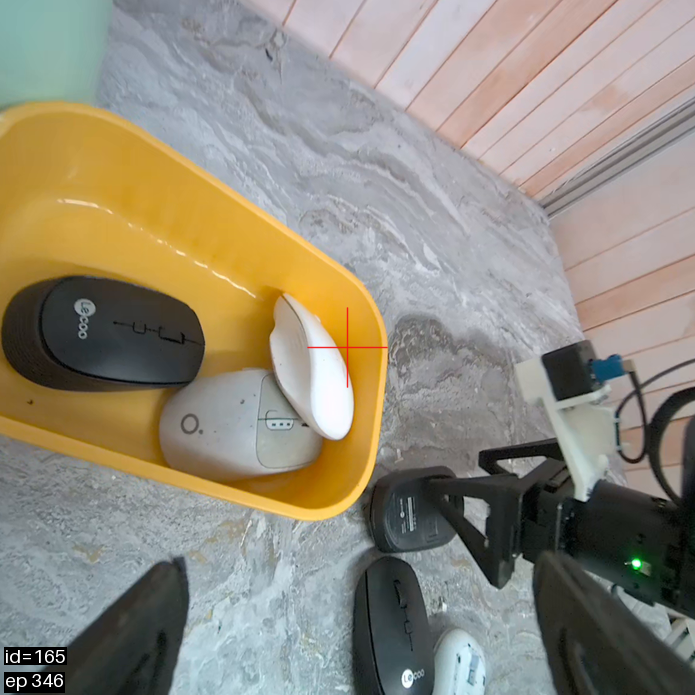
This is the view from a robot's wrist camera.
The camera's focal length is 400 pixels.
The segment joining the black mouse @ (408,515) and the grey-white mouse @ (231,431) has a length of 15 cm.
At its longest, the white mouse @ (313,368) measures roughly 10 cm.
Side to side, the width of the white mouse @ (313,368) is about 5 cm.
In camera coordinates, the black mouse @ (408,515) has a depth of 31 cm.
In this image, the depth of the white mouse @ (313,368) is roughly 25 cm.
